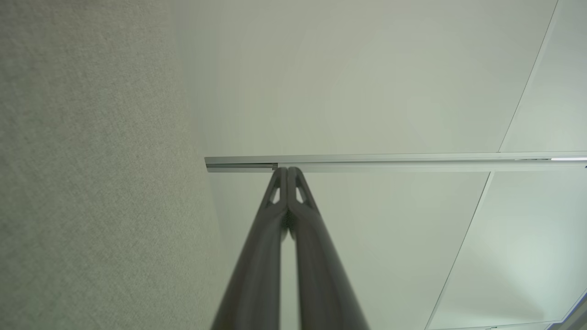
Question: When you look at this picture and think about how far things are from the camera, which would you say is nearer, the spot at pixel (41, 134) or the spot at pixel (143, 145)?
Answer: spot at pixel (41, 134)

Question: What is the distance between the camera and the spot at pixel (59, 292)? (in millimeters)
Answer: 141

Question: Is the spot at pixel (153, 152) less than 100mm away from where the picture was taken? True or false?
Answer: false

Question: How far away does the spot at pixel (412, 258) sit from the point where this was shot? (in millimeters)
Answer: 944

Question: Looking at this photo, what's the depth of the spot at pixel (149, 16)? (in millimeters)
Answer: 247

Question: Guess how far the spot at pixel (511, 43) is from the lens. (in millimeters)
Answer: 598

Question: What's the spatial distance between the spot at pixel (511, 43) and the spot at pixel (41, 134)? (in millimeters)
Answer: 956

